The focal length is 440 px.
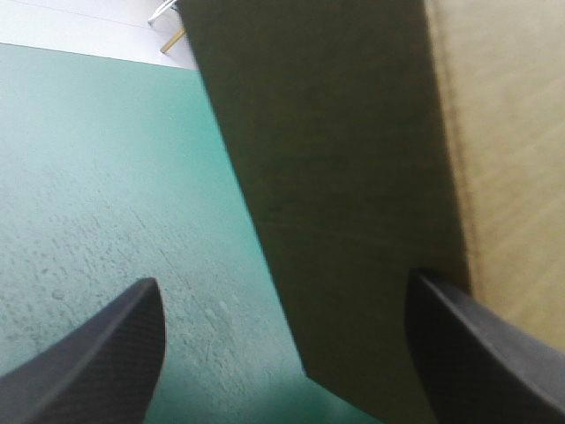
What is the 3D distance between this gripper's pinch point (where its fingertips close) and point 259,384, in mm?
314

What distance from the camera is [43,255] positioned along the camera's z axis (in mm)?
363

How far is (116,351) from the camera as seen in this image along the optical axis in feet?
0.293

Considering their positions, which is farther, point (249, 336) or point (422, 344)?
point (249, 336)

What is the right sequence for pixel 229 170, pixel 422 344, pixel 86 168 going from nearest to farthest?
pixel 422 344
pixel 86 168
pixel 229 170

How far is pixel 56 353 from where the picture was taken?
0.081m

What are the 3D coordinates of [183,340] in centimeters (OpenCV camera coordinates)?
(-8.4, 13.1, 38.3)

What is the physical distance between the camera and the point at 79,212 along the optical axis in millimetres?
420

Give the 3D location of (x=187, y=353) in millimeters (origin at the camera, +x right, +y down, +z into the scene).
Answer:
(-78, 140, 376)

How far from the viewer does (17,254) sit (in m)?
0.350

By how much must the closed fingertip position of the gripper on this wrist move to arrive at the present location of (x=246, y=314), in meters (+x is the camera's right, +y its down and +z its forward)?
(-0.035, 0.098, 0.332)

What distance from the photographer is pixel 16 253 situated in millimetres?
351

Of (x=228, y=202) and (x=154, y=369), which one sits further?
(x=228, y=202)

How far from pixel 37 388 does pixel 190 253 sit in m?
0.404

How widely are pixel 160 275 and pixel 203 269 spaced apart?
0.054m

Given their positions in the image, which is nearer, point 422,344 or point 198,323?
point 422,344

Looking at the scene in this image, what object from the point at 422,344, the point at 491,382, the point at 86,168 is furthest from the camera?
the point at 86,168

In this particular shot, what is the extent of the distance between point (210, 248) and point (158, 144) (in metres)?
0.179

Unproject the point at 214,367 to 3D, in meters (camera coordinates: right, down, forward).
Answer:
(-0.056, 0.154, 0.383)

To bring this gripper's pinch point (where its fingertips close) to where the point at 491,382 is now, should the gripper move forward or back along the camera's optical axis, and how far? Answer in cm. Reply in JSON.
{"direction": "back", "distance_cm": 4.4}

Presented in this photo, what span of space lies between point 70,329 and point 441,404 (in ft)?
1.008

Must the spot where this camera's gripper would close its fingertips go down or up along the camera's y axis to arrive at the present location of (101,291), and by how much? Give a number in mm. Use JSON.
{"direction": "down", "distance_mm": 54}

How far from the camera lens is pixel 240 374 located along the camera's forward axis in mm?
393

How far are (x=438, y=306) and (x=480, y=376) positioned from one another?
19 millimetres

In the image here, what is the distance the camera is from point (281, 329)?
468 mm

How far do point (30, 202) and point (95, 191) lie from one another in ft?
0.225

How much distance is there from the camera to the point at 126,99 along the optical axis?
2.043ft
